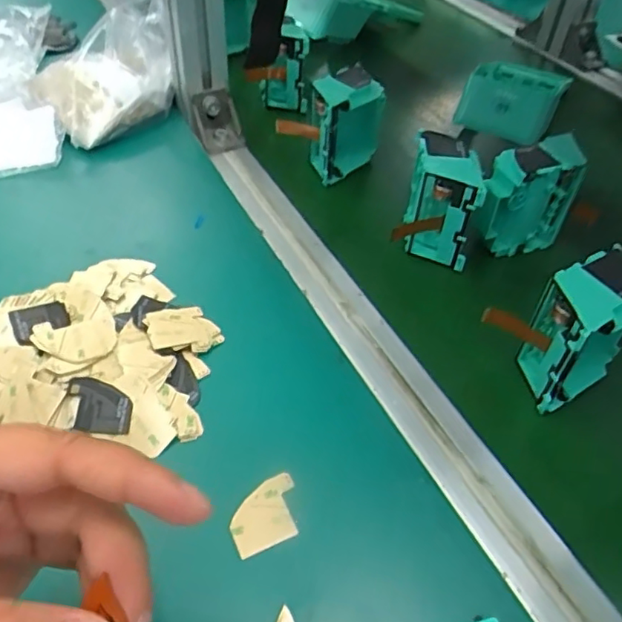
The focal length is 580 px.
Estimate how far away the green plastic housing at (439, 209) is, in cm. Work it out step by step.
Endpoints: (459, 138), (426, 259)
Physical span ≈ 9.0 cm
Span in the image = sqrt((459 - 426)^2 + (259 - 138)^2) = 125 px
Depth = focal length * physical span / span in the image = 580 * 9.0 / 125 = 41.8 cm
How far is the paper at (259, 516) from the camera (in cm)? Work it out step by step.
Endpoints: (288, 474), (241, 559)
Physical span ≈ 4.8 cm
Span in the image = sqrt((288 - 241)^2 + (559 - 474)^2) = 97 px
Depth = focal length * physical span / span in the image = 580 * 4.8 / 97 = 28.7 cm
